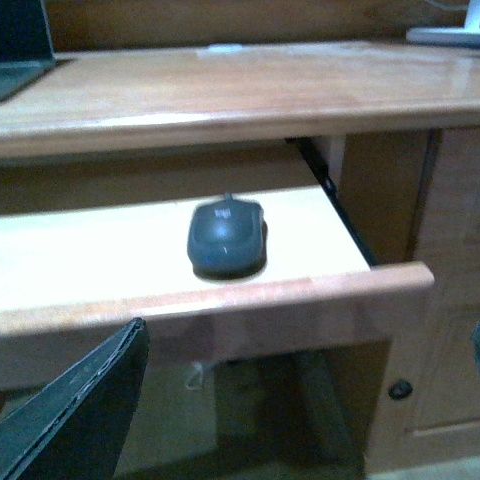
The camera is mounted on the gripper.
the pale yellow wooden tray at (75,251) forward offset from fingertips along the approach axis = 198 mm
the dark grey mouse distance from fingertips = 182 mm
end effector lateral offset to the pale yellow wooden tray = Left by 169 mm
